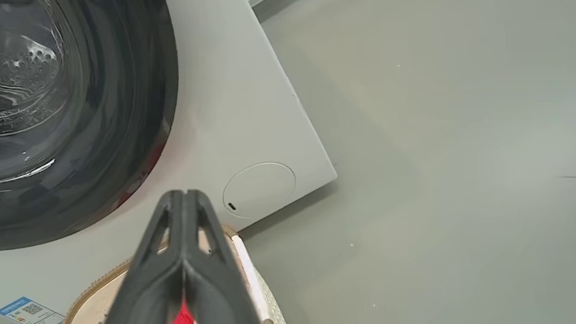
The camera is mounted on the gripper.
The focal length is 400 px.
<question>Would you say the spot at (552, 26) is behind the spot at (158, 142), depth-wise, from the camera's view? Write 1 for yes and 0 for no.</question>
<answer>1</answer>
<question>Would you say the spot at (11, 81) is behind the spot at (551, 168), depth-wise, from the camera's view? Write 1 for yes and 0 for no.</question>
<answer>0</answer>
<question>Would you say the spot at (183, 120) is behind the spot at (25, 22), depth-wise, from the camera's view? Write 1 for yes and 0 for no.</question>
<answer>1</answer>
